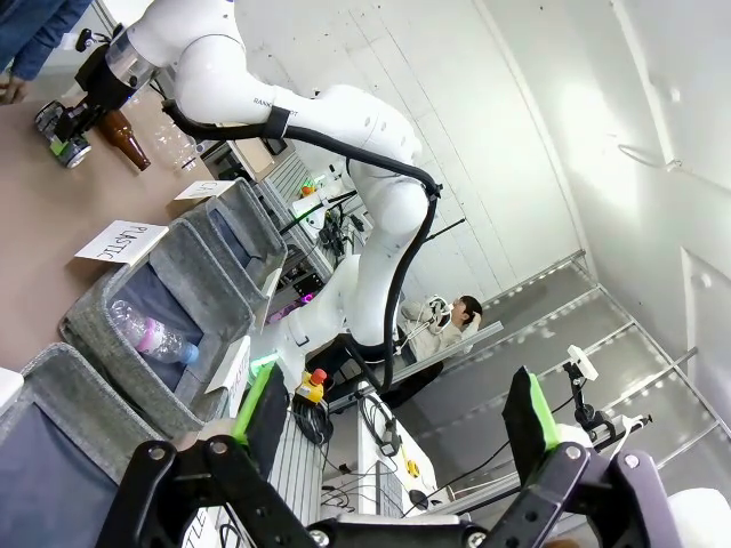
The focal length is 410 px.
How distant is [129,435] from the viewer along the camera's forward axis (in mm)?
352

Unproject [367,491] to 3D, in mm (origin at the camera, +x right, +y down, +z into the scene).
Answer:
(-16, 474, 920)

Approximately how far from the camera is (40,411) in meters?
0.312

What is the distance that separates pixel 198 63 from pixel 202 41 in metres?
0.033

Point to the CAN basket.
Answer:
(246, 218)

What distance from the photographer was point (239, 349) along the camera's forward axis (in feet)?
1.945

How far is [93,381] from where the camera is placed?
1.040 feet

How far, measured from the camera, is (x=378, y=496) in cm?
94.3

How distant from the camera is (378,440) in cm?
111.9

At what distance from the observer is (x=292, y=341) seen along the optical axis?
3.062 ft

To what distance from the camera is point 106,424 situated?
0.341 meters

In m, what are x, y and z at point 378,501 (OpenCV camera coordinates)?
(0.012, 0.510, 0.933)
